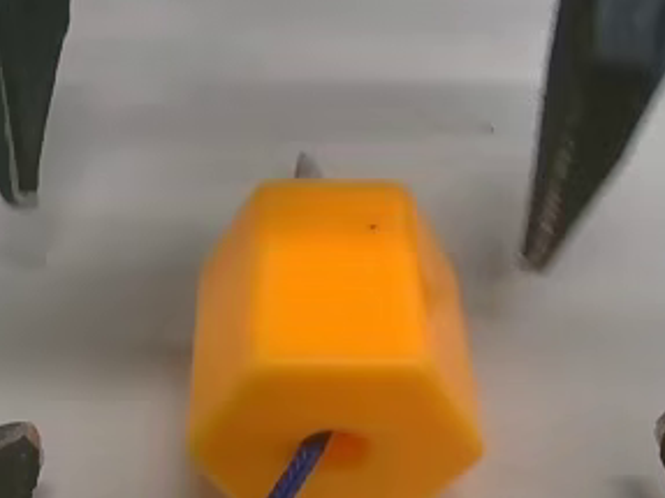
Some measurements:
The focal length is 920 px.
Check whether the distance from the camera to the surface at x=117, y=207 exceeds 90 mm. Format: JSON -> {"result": true}
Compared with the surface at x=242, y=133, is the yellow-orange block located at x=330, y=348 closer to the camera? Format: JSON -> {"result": true}
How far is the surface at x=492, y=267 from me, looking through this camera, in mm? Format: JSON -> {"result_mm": 138}
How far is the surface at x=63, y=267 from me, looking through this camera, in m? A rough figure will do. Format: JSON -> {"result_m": 0.14}
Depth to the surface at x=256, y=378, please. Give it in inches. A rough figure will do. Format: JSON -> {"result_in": 3}
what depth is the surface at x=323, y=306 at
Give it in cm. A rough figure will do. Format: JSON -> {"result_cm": 9}
